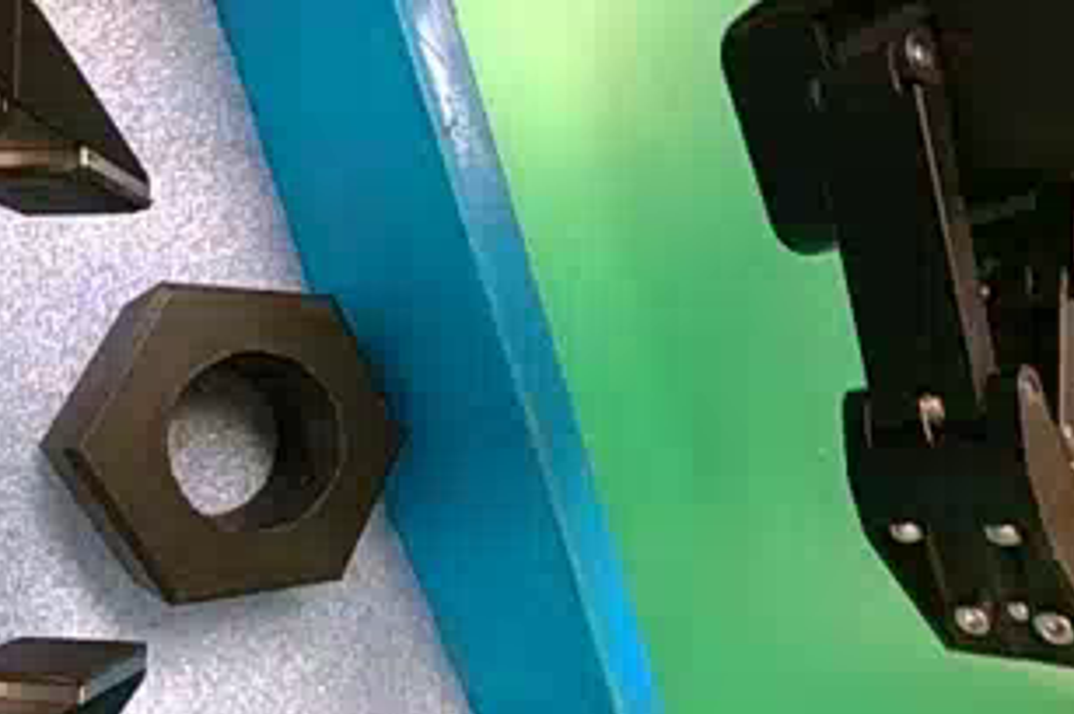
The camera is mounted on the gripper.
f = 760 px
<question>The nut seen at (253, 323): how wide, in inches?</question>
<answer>That'd be about 3.7 inches.</answer>
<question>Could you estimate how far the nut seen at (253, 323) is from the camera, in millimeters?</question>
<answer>Looks like 227 millimeters.</answer>
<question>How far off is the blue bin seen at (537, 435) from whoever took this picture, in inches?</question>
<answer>Its depth is about 8.5 inches.</answer>
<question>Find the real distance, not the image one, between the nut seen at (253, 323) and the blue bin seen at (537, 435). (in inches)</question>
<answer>About 3.6 inches apart.</answer>
